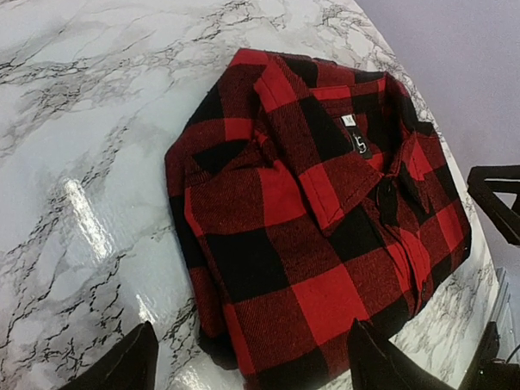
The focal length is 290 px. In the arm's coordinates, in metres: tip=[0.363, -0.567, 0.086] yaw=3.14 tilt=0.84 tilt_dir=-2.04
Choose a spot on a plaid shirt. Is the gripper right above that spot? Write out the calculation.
Plaid shirt: at (308, 235)
Where the gripper would land: (209, 321)
Error right in the image ≈ 0.058 m
Error up in the image ≈ 0.046 m
Image right, in the arm's axes = (cos(yaw), sin(yaw)) = (cos(3.14), sin(3.14)) = (-1.000, 0.002)
Image up, in the arm's axes = (-sin(yaw), cos(yaw)) = (-0.002, -1.000)
Move = error right × image right + error up × image up = 0.058 × (-1.000, 0.002) + 0.046 × (-0.002, -1.000) = (-0.058, -0.046) m
Goal = tip + move = (0.363, -0.567) + (-0.058, -0.046) = (0.305, -0.613) m
Distance to move = √((-0.058)² + (-0.046)²) = 0.074 m
Lined up (within 0.02 m)? 0.074 ≥ 0.02, so no
